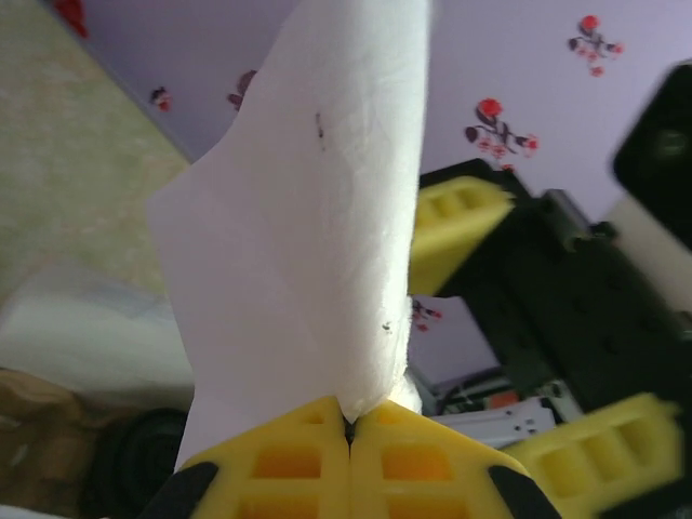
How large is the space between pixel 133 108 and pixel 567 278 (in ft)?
2.174

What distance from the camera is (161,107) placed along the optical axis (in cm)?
70.9

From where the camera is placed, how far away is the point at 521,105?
55.7 cm

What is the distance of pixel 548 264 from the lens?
16.2 centimetres

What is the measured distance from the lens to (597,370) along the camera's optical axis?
0.146 metres

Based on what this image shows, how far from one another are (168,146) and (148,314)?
0.459 meters

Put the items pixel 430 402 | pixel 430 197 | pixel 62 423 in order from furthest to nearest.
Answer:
1. pixel 430 402
2. pixel 62 423
3. pixel 430 197

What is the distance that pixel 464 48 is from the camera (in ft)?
1.761

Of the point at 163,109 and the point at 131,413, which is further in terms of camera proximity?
the point at 163,109

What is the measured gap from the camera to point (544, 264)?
6.44 inches

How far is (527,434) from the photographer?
0.434 m

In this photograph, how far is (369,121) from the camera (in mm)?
94

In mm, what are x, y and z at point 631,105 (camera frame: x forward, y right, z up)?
(522, 355, 191)

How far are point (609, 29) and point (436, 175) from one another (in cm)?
48.6

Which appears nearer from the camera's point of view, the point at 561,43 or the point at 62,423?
the point at 62,423

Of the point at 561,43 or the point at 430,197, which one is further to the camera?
the point at 561,43

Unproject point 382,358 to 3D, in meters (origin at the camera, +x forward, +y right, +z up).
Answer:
(0.090, 0.008, -0.021)

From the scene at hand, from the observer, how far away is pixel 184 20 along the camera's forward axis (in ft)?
2.011

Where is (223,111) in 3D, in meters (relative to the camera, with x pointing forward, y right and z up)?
(0.682, -0.198, 0.237)

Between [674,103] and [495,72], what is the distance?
1.600 ft

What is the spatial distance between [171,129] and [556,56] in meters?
0.595

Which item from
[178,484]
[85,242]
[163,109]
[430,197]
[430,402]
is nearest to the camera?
[178,484]

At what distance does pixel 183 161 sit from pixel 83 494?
0.461 meters
